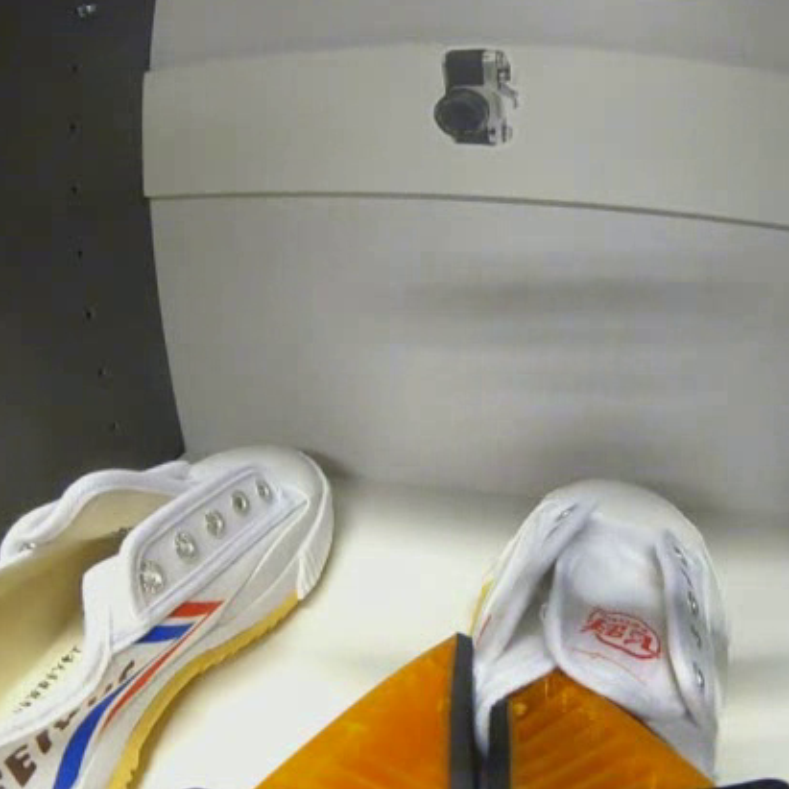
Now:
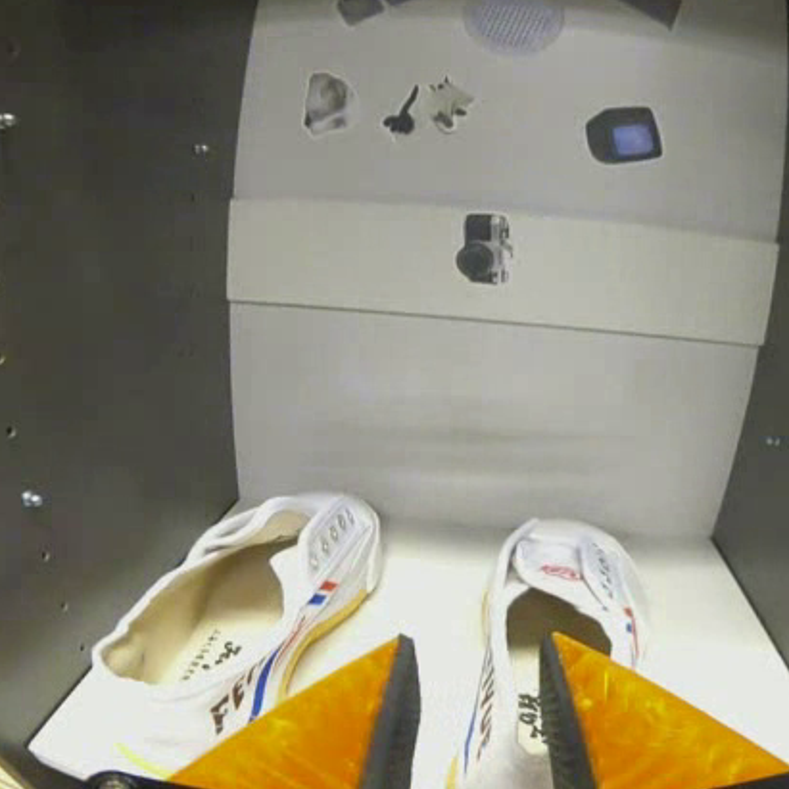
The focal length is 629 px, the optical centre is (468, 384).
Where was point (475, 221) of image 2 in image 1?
[459, 60]
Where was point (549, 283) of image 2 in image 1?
[576, 143]
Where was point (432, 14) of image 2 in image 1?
out of view
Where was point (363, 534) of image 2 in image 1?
[289, 516]
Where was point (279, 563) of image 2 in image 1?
[91, 578]
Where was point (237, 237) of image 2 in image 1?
[152, 117]
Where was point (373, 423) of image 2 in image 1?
[335, 354]
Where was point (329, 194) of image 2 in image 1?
[263, 48]
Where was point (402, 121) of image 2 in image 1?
out of view
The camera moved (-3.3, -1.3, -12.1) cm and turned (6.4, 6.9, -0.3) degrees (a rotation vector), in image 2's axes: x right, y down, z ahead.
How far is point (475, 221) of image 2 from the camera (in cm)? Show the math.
In image 1: (459, 60)
Lens distortion: too large to triangulate
Depth by eye ≈ 35.4 cm
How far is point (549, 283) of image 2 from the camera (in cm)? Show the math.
In image 1: (576, 143)
Lens distortion: too large to triangulate
Depth by eye ≈ 36.1 cm
